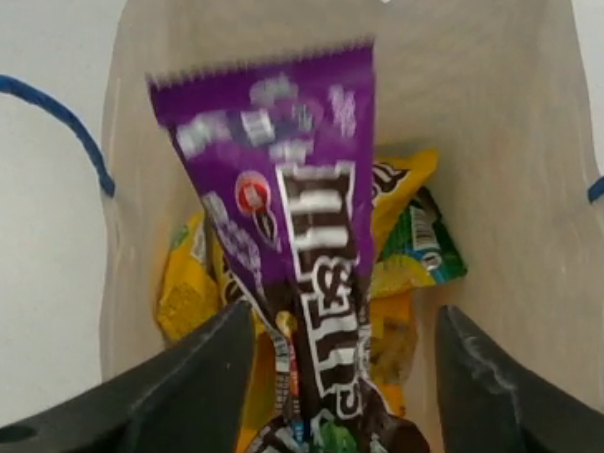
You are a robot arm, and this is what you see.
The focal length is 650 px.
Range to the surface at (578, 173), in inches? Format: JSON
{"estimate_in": 8.5}
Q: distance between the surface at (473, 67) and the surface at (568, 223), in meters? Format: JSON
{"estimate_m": 0.093}
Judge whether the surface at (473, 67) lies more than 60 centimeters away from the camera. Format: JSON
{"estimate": false}
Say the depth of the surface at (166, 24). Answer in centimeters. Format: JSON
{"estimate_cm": 23.2}
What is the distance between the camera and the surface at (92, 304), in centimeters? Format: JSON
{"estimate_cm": 46.0}
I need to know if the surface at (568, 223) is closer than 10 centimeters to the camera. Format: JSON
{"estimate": false}
